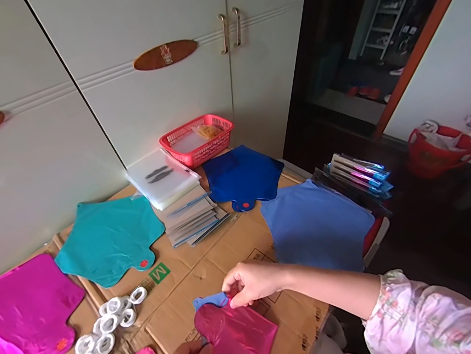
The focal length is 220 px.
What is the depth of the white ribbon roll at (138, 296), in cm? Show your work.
Opposite edges: (145, 288), (131, 303)
Real size ≈ 3.8 cm
Apparent size = √((145 − 131)² + (303 − 288)²) = 21 px
Distance = focal length × real size ÷ apparent size = 220 × 3.8 ÷ 21 = 39.8 cm
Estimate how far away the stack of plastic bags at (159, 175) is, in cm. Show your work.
Opposite edges: (143, 157), (182, 196)
Real size ≈ 15.3 cm
Apparent size = √((182 − 143)² + (196 − 157)²) = 55 px
Distance = focal length × real size ÷ apparent size = 220 × 15.3 ÷ 55 = 61.2 cm
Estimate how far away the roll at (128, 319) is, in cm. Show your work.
Opposite edges: (128, 308), (128, 327)
Real size ≈ 3.4 cm
Apparent size = 327 − 308 = 19 px
Distance = focal length × real size ÷ apparent size = 220 × 3.4 ÷ 19 = 39.4 cm
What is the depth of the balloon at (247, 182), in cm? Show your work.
Opposite edges: (201, 166), (283, 166)
Real size ≈ 24.0 cm
Apparent size = 283 − 201 = 82 px
Distance = focal length × real size ÷ apparent size = 220 × 24.0 ÷ 82 = 64.4 cm
